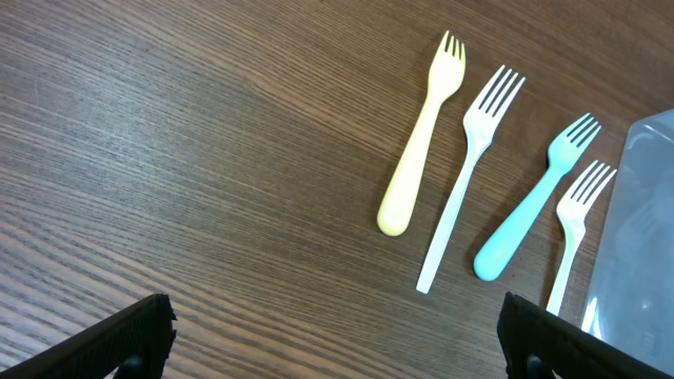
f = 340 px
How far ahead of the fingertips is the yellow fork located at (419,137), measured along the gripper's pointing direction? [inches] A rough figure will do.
6 in.
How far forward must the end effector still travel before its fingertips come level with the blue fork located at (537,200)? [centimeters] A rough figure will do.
15 cm.
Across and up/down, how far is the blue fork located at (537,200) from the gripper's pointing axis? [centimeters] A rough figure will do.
Right by 15 cm, down by 5 cm.
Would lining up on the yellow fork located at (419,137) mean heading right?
Yes.
